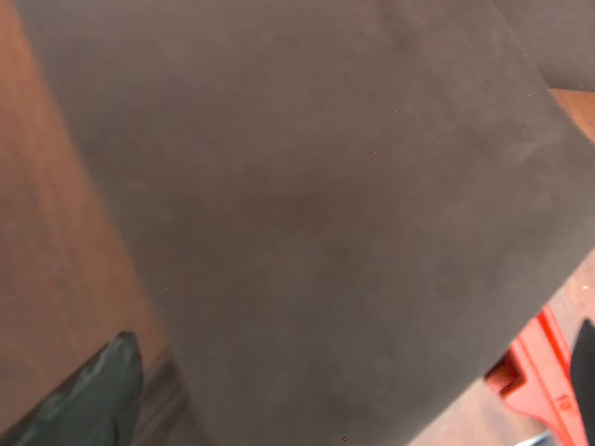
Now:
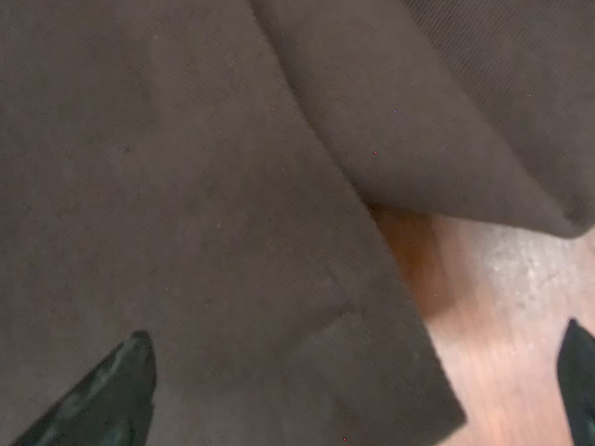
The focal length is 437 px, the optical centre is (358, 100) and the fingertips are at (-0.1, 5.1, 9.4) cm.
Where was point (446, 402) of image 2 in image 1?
out of view
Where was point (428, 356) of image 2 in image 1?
out of view
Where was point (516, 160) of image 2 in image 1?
out of view
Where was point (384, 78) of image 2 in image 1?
out of view
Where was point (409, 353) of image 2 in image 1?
[593, 160]
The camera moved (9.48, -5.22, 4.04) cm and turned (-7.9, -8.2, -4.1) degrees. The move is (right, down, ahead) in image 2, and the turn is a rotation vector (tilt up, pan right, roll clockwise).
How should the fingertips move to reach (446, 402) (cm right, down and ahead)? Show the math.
In image 1: out of view, so can't triangulate
Depth ≈ 10.7 cm
Right of the camera ≈ 2.2 cm
Down from the camera ≈ 6.9 cm
Offset = (right, down, depth) - fingertips = (2.2, 6.9, 10.7) - (-0.1, 5.1, 9.4) = (2.3, 1.8, 1.3) cm
Between the fingers? no
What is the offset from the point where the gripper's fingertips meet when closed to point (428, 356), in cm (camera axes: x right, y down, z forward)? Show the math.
In image 1: out of view, so can't triangulate
Depth ≈ 11.0 cm
Right of the camera ≈ 1.8 cm
Down from the camera ≈ 6.0 cm
Offset = (right, down, depth) - fingertips = (1.8, 6.0, 11.0) - (-0.1, 5.1, 9.4) = (1.9, 0.9, 1.6) cm
Between the fingers? maybe
